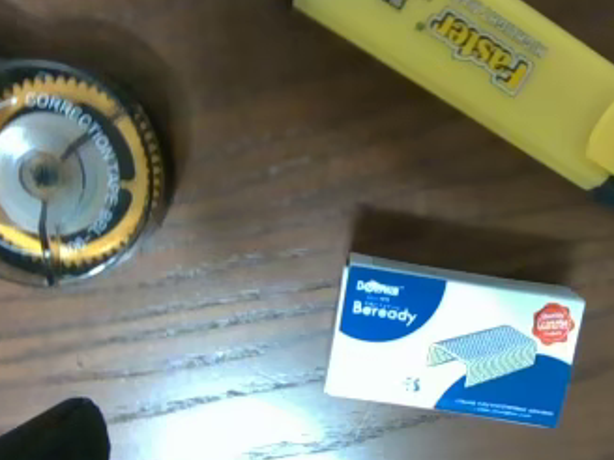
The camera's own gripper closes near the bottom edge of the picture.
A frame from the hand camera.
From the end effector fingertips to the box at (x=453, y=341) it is 4.0 cm.
